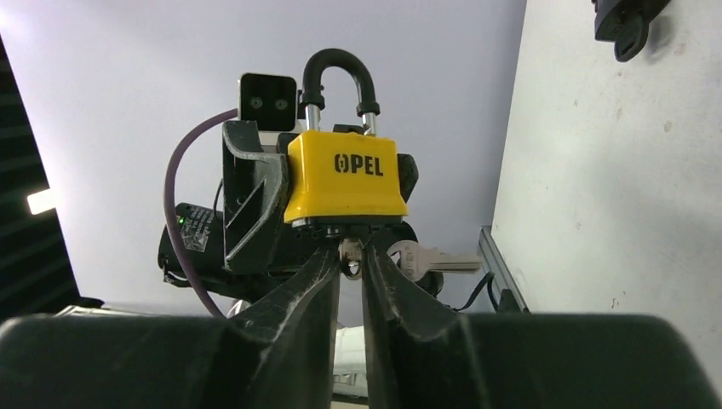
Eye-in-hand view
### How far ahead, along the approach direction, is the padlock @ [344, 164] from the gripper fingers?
2.3 cm

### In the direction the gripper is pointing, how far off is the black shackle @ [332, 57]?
6.9 cm

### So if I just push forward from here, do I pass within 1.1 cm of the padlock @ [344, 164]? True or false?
false

